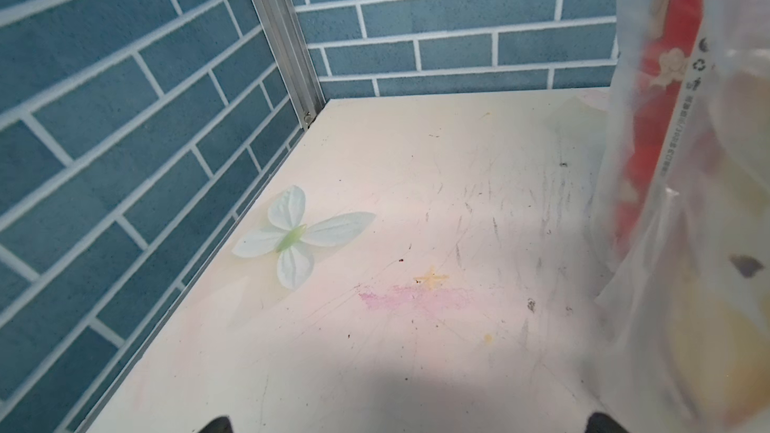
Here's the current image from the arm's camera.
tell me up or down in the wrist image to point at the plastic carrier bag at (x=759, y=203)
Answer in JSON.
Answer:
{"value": "up"}
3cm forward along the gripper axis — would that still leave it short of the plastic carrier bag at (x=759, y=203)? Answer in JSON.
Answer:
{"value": false}
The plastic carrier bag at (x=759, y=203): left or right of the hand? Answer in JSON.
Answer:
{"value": "right"}
